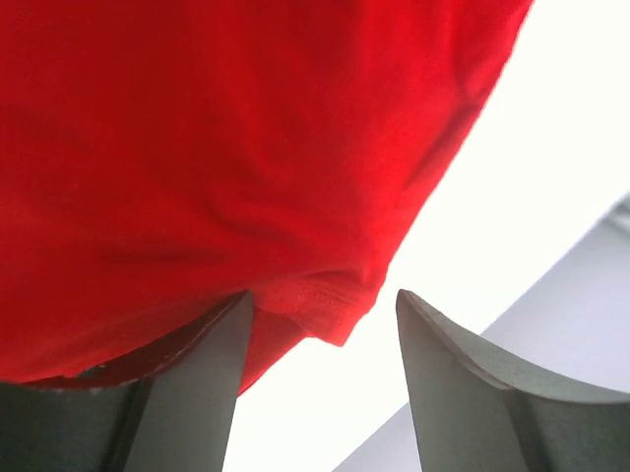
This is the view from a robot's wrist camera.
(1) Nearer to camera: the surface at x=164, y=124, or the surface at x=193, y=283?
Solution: The surface at x=164, y=124.
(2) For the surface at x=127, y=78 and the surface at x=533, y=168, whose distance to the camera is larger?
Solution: The surface at x=533, y=168.
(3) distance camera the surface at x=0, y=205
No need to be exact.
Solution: 11 centimetres.
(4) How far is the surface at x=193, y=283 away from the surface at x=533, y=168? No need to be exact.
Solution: 18 centimetres.
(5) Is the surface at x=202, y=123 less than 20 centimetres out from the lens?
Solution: Yes.
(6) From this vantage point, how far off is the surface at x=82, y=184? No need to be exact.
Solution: 12 centimetres.
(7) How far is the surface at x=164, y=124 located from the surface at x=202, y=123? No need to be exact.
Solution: 1 centimetre.
